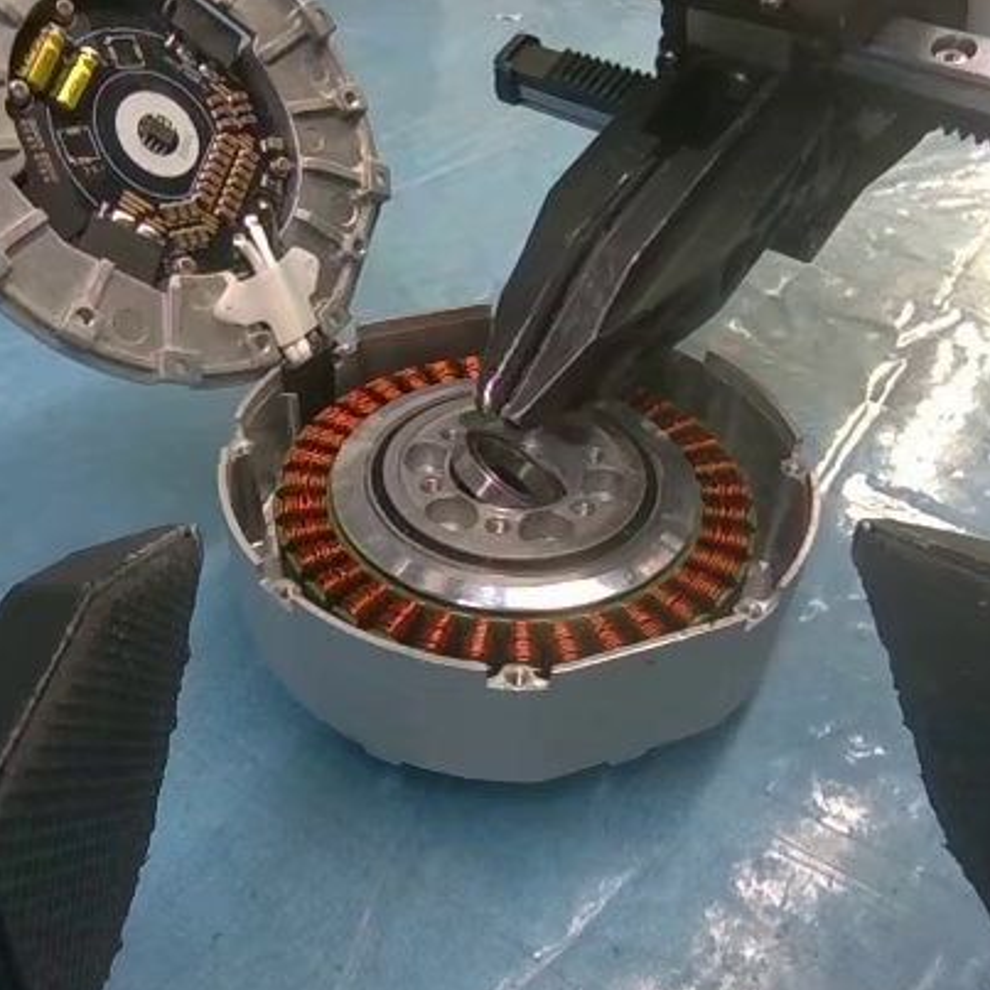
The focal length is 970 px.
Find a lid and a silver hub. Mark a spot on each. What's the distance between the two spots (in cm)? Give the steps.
Lid: at (111, 94), depth ≈ 16.1 cm
Silver hub: at (492, 519), depth ≈ 14.6 cm
Gap across the image ≈ 9.4 cm
Depth gap = 16.1 - 14.6 = 1.5 cm
Straight-line distance = √(gap across the image² + depth gap²) = √(9.4² + 1.5²) = 9.5 cm
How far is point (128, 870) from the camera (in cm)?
8.4
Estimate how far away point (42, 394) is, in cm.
22.4
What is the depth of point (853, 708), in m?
0.155
